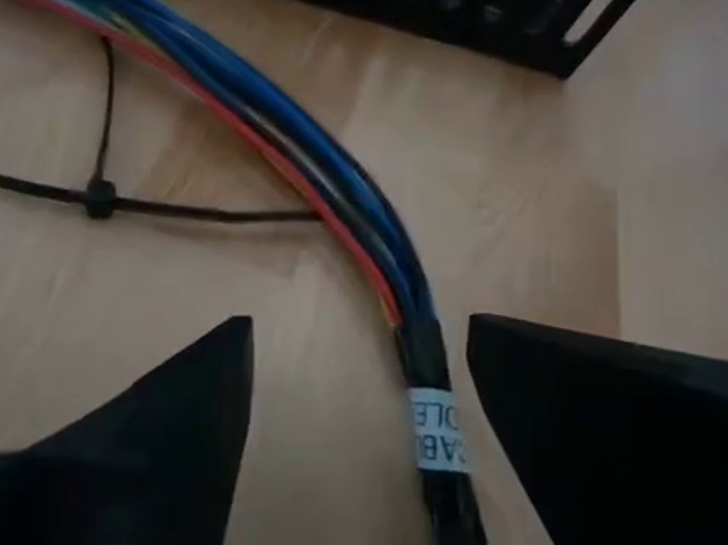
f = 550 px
### The thin black ziptie would fall on which page of a book spread, right or left, if the image is printed mirrored?
Right.

### If the camera were level and pointing due south, would the thin black ziptie be toward the west or east?
East.

